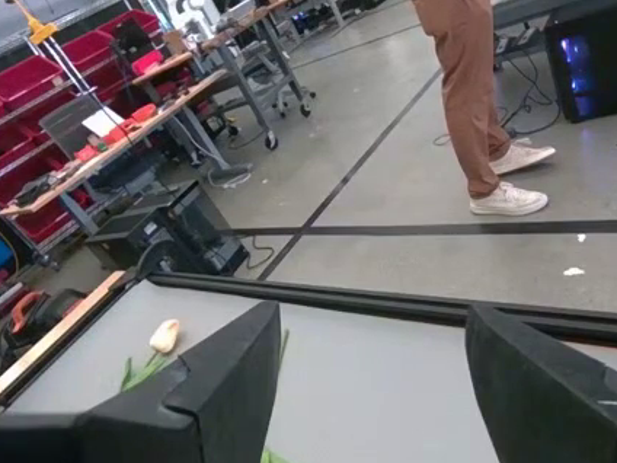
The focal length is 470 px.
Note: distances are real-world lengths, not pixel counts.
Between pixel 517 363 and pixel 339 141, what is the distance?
3419 mm

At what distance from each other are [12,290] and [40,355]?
3.62 metres

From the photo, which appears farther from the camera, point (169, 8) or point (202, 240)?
point (169, 8)

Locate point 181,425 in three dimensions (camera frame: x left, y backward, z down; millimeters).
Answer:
(15, -54, 22)

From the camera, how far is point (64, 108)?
3.47 m

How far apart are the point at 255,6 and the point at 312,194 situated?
80.21 inches

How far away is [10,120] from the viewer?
12.966 ft

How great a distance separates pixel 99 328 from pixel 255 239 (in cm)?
204.3

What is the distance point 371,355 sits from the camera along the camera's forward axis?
451 mm

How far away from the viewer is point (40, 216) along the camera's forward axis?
4.26 m

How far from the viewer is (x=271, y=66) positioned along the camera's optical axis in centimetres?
453.5

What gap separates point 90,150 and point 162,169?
1.08 m

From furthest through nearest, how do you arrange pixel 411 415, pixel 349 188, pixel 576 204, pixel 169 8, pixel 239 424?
pixel 169 8 → pixel 349 188 → pixel 576 204 → pixel 411 415 → pixel 239 424

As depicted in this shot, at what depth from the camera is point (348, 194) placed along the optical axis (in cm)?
270.2

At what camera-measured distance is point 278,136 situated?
428.4 cm

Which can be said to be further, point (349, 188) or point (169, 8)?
point (169, 8)

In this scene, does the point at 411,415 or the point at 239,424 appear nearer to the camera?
the point at 239,424

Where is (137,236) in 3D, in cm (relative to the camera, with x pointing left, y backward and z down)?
(83.0, -233.8, 2.6)

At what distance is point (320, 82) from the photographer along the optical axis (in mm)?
5057

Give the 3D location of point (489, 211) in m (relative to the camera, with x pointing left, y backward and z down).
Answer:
(-0.754, -1.917, -0.081)

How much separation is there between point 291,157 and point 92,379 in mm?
3099

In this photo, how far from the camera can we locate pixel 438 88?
131.97 inches

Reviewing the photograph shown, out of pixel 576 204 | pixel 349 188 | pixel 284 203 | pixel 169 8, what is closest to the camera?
pixel 576 204
